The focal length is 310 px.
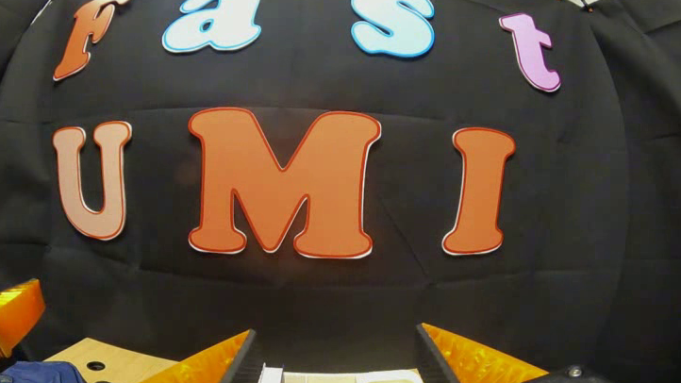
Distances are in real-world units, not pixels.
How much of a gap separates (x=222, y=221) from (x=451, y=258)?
1.551 feet

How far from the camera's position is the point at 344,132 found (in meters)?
0.550

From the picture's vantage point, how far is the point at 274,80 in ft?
1.795

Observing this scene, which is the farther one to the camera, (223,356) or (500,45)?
(500,45)

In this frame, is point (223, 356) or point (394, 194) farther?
point (394, 194)

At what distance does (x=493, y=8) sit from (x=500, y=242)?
0.674m

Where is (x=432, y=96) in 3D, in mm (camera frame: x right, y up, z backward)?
(187, 217, -566)

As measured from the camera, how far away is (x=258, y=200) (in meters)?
0.553

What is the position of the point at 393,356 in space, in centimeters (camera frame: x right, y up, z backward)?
(13.5, -45.2, -63.0)

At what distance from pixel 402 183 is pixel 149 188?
50.9 cm

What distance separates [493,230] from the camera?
0.588 metres

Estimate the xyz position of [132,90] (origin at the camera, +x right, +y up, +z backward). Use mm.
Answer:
(-437, 250, -499)

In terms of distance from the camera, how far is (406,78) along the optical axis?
1.841 feet

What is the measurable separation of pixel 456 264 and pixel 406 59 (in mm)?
494

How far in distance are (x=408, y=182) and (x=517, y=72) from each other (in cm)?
42.2

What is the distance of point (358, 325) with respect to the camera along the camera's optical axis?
0.609m

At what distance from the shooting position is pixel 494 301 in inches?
23.95

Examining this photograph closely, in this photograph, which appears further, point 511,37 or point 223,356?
point 511,37

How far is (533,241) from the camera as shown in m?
0.601

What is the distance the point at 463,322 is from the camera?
611 mm

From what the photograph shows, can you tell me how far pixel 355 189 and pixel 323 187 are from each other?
0.058m
